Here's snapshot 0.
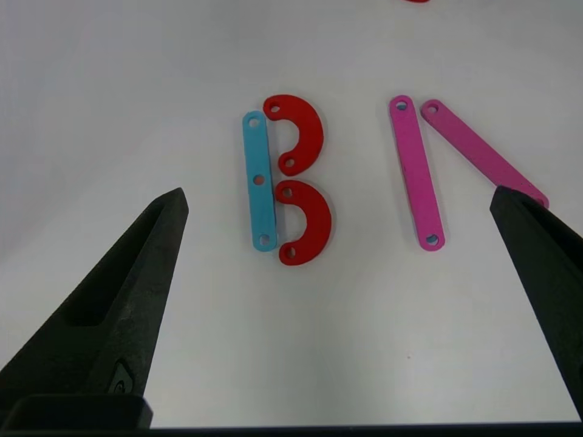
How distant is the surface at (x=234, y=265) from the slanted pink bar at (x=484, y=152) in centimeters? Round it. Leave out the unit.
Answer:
23
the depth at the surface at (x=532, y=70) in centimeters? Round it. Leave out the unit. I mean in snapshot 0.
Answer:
31
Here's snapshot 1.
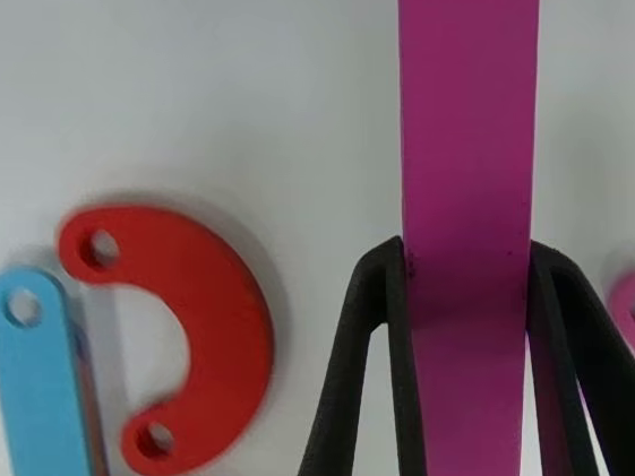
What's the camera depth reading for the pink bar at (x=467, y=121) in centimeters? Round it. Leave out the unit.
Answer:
11
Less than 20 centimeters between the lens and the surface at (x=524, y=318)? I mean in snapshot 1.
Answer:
Yes
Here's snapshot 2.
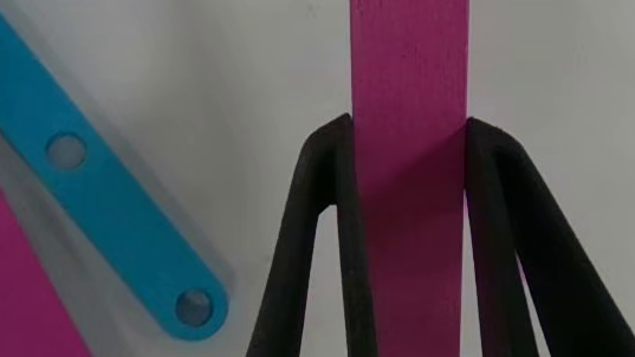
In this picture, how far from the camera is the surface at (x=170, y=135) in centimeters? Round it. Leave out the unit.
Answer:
21
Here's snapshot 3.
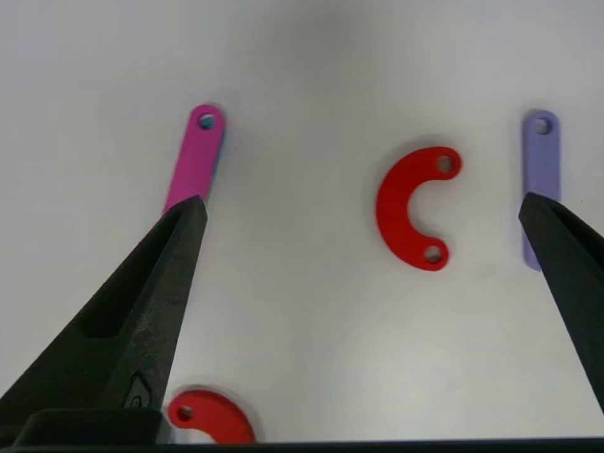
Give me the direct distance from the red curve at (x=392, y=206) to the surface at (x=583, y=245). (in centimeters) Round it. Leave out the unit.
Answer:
13
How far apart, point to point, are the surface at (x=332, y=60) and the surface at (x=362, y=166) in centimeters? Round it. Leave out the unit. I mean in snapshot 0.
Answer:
10
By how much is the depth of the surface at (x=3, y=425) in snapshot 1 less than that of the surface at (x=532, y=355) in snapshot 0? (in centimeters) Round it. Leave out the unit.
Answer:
10
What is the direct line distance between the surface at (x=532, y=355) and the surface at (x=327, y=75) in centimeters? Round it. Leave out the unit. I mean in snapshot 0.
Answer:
28
